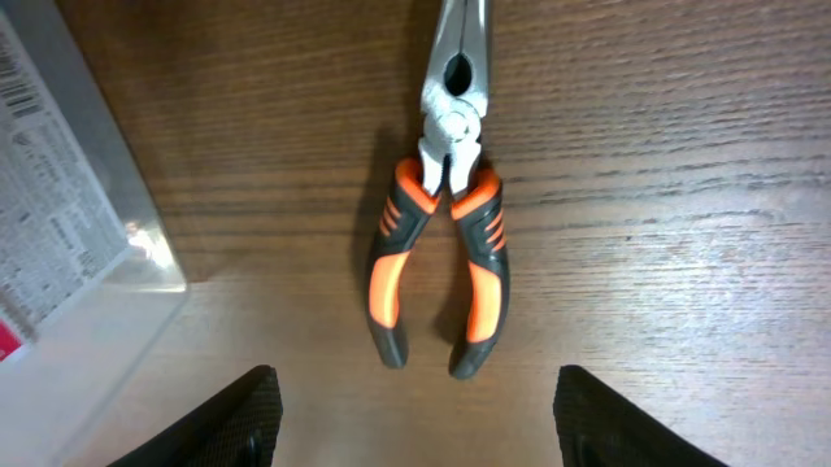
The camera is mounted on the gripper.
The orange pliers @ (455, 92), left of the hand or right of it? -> Right.
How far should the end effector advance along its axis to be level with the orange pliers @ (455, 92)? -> 5.2 cm.
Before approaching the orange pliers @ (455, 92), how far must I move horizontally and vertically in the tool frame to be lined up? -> 1.2 cm to the right, 5.8 cm up.
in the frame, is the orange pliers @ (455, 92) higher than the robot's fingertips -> Yes.
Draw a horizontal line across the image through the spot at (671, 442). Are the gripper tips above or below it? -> Above.
